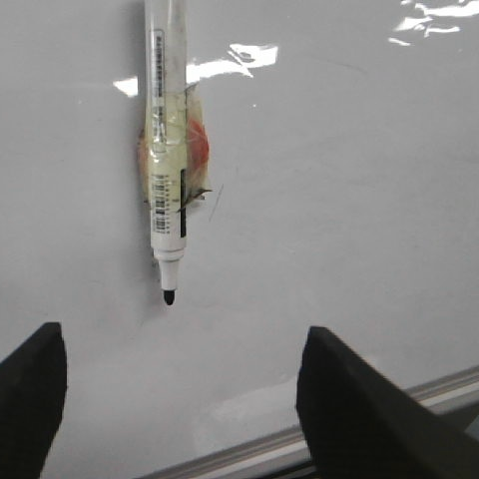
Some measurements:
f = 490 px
[request] How far left/right must the TCP travel to sit in line with the marker in cm?
[reply] For the fingers to line up with the marker, the hand should shift 0.5 cm left.
[request] How far should the end effector advance along its axis to be level with the marker in cm?
[reply] The axial distance from the jaws to the marker is 9.1 cm.
